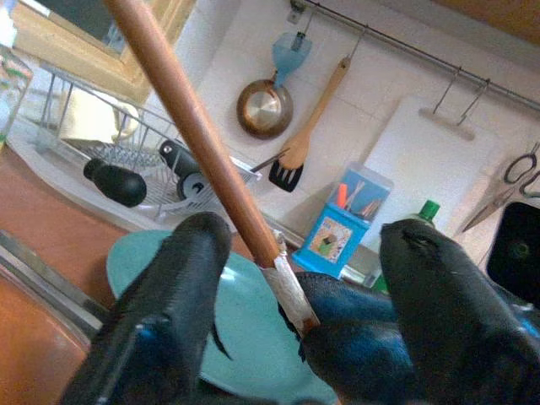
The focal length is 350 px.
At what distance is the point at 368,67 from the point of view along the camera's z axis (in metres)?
0.79

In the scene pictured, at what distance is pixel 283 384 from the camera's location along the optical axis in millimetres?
278

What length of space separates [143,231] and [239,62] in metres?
0.64

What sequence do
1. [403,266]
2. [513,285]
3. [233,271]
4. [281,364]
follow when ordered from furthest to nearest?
[233,271], [281,364], [513,285], [403,266]

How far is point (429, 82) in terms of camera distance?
30.26 inches

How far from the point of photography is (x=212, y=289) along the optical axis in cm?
8.5

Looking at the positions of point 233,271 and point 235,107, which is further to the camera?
point 235,107

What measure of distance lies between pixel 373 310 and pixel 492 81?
2.696 feet

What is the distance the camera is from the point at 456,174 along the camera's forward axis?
0.78 m

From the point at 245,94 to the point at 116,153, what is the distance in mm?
400

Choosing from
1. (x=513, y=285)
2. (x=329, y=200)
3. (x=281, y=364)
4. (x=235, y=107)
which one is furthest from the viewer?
(x=235, y=107)

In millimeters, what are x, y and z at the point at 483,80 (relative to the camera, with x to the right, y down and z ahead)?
(463, -270, 739)

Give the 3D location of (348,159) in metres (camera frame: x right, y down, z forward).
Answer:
(0.181, -0.107, 0.820)

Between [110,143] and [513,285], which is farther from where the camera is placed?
[110,143]

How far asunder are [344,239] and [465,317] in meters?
0.65

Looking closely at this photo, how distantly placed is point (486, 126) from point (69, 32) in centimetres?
85.0

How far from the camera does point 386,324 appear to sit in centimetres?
10.6

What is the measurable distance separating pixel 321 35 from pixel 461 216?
1.762 ft

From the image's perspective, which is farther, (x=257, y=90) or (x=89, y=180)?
(x=257, y=90)

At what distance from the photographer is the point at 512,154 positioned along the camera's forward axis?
0.75 m

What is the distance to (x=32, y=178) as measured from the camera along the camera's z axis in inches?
16.24

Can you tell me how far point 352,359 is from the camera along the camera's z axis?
0.09 metres

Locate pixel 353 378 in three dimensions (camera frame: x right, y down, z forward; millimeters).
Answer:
(22, 49, 94)
